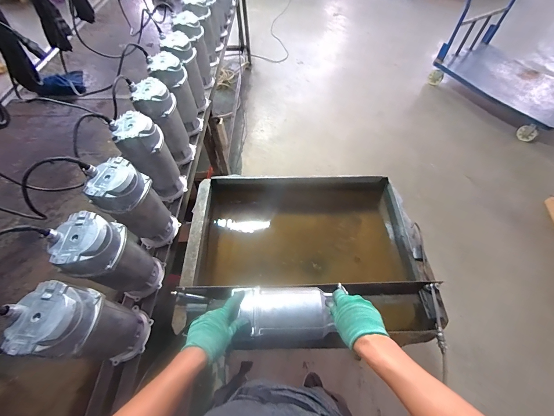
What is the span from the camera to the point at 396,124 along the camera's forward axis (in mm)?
2504

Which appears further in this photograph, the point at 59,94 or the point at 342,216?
the point at 59,94

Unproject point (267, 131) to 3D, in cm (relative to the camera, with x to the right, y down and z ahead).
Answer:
(-8.5, -72.8, 236.4)

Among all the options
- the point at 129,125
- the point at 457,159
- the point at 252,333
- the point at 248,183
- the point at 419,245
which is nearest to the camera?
the point at 252,333

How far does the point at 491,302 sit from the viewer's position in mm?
1513

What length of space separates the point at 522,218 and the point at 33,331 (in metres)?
2.528

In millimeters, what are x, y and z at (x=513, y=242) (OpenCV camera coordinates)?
(1559, 229, 1648)

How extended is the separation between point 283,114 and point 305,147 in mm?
426

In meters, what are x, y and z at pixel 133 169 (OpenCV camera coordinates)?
(-0.365, -0.097, 0.636)

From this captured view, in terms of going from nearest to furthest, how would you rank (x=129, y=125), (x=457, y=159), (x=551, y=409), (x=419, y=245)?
1. (x=129, y=125)
2. (x=419, y=245)
3. (x=551, y=409)
4. (x=457, y=159)

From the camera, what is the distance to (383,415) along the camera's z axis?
3.900 ft

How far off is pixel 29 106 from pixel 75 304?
1.226 meters

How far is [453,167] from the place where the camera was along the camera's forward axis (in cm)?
207.7

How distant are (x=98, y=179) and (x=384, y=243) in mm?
981

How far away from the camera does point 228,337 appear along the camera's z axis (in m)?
0.536

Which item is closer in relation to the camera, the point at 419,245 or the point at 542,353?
the point at 419,245

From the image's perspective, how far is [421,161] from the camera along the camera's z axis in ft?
7.235

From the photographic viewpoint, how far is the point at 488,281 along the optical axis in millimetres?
1557

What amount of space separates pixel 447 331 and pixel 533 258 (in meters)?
0.743

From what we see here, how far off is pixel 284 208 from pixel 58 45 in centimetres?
101.4

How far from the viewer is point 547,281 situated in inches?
61.20

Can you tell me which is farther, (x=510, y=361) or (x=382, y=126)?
(x=382, y=126)

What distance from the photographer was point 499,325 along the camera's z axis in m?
1.465
